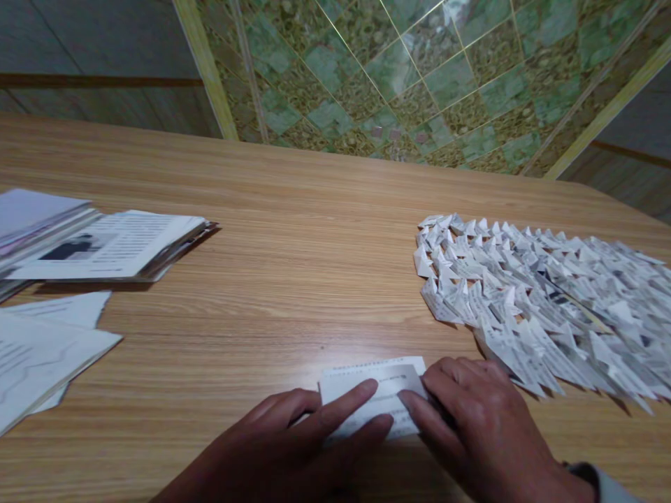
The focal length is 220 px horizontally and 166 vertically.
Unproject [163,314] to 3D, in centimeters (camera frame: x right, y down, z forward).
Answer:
(-18.7, 9.2, 28.9)

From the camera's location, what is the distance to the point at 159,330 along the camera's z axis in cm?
27.1

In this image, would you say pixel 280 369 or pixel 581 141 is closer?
pixel 280 369

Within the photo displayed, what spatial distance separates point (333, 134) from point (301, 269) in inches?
80.45

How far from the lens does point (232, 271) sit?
0.340 m

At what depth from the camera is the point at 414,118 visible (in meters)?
1.629

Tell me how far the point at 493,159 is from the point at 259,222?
2351mm

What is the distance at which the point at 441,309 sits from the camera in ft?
0.844

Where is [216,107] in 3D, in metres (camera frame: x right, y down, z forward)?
(-0.873, -1.448, 1.842)

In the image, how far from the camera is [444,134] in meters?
1.696

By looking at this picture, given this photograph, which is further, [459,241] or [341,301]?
[459,241]

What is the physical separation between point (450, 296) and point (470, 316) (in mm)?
42

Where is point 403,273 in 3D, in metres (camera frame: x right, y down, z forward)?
(0.105, 0.047, 0.329)

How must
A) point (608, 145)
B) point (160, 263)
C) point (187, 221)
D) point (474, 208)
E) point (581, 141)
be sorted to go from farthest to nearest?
point (581, 141)
point (608, 145)
point (474, 208)
point (187, 221)
point (160, 263)

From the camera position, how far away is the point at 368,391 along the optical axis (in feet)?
0.611

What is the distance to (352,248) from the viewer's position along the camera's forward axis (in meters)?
0.382

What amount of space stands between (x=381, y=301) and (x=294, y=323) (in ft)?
0.364

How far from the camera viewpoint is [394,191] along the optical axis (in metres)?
0.598

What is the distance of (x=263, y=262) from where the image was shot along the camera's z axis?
355 mm

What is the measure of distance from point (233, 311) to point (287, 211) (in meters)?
0.286

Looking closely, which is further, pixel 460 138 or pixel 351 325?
pixel 460 138

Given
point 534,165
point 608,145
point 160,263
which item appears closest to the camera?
point 160,263

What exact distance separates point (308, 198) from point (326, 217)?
0.117m
